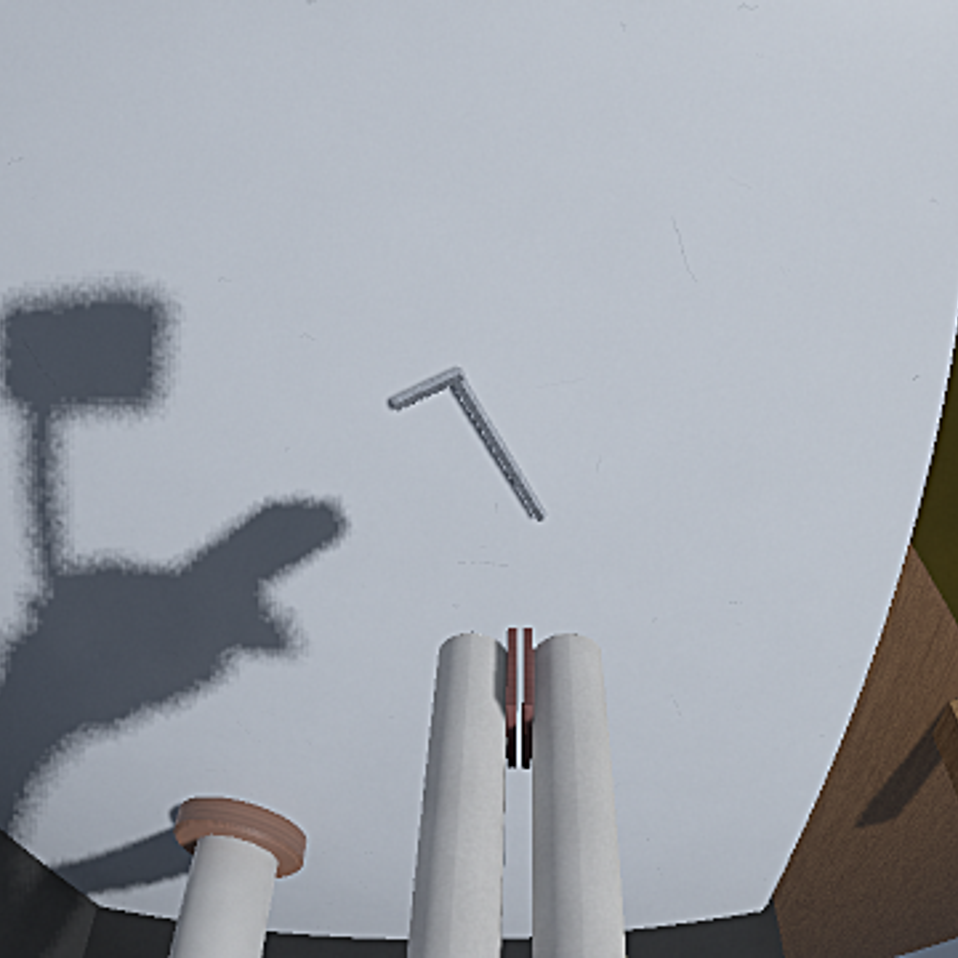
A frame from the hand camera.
[request] hand lined up w/ the hex key to within 3 centimeters?
(a) No
(b) Yes
[reply] b
[request] how much do we shift the wrist sideways to center the fingers on the spot at pixel 190,789
(a) 20 centimeters right
(b) 20 centimeters left
[reply] b
[request] from the fingertips, is the spot at pixel 616,73 under 40 centimeters away
(a) Yes
(b) No
[reply] a
[request] How far off is the hex key from whoever took this picture?
(a) 23 centimeters
(b) 15 centimeters
[reply] a
[request] Along the line the hand is pointing, how far ahead of the fingertips does the spot at pixel 190,789 lie?
(a) 21 centimeters
(b) 11 centimeters
[reply] b
